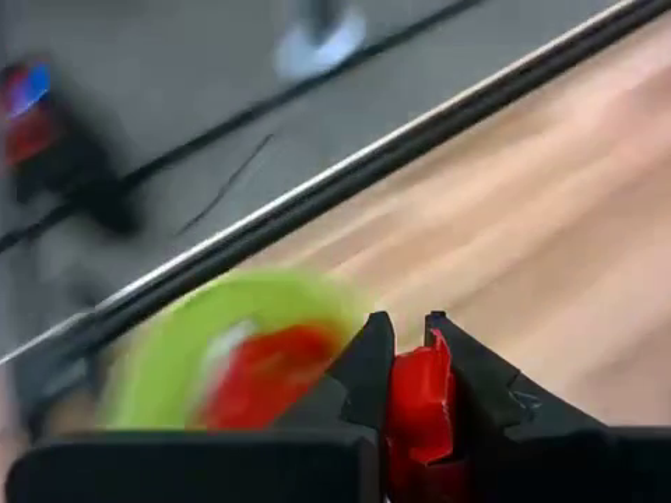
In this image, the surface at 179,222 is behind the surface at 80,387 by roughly 118 cm.
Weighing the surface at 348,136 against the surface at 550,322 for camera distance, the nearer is the surface at 550,322.
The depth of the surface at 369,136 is 157 cm.
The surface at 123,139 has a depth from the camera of 180 cm.
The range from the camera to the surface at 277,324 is 29 cm.
